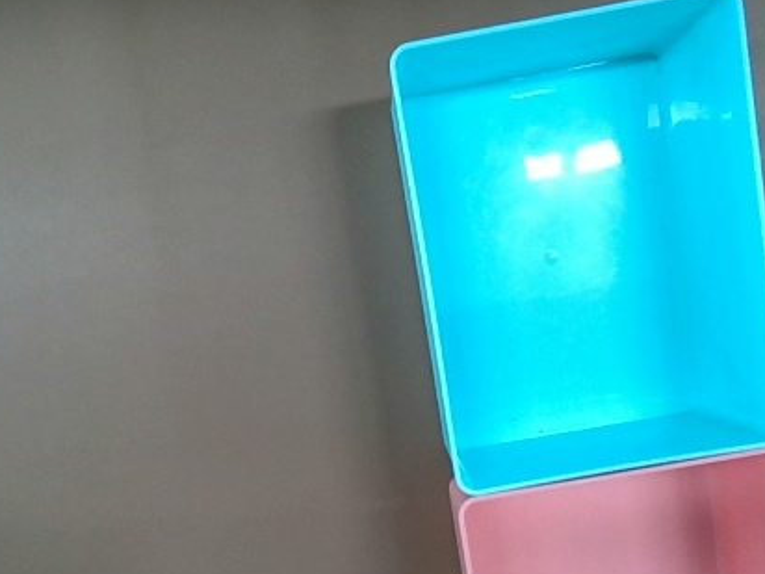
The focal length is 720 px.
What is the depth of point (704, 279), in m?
0.57
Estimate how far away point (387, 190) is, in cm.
59.9
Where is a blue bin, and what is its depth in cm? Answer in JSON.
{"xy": [580, 149], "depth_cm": 59.4}
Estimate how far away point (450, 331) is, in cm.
60.9
